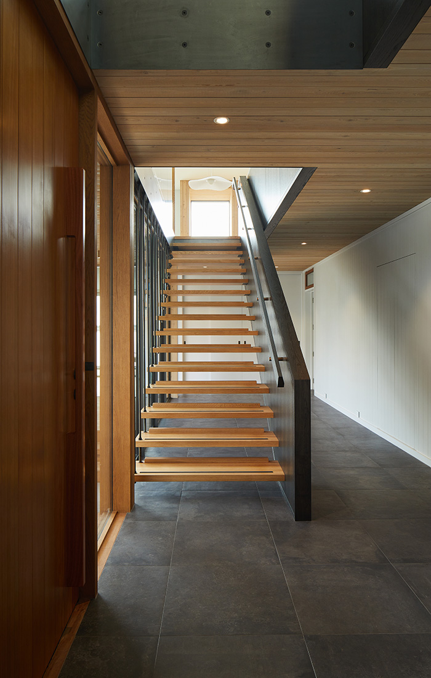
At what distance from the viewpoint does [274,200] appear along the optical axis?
502 centimetres

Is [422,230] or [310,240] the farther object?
[310,240]

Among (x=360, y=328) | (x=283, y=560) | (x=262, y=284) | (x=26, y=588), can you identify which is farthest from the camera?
(x=360, y=328)

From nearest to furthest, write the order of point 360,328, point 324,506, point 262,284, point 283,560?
point 283,560
point 324,506
point 262,284
point 360,328

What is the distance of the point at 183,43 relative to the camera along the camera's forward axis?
2.17 m

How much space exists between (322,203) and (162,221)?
2.31 meters

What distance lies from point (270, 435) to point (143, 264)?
2.06 m

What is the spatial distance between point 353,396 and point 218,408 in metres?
3.19

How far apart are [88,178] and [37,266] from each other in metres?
0.70

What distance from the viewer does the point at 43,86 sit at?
1736 millimetres

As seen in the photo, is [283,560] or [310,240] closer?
[283,560]

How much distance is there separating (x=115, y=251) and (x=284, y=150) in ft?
4.27

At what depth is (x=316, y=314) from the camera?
914 cm

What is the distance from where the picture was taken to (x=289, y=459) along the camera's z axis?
11.2ft

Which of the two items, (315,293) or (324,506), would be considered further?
(315,293)

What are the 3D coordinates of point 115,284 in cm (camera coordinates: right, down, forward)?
(-69, -37, 327)

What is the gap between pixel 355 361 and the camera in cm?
671

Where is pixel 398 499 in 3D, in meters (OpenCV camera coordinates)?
(1.38, 1.21, 3.60)

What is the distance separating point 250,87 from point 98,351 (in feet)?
6.04

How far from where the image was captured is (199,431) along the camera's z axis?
4141mm

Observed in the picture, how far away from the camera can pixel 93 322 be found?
2.17 meters

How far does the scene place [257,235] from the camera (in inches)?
209

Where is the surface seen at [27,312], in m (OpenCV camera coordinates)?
(-0.62, -0.09, 1.58)
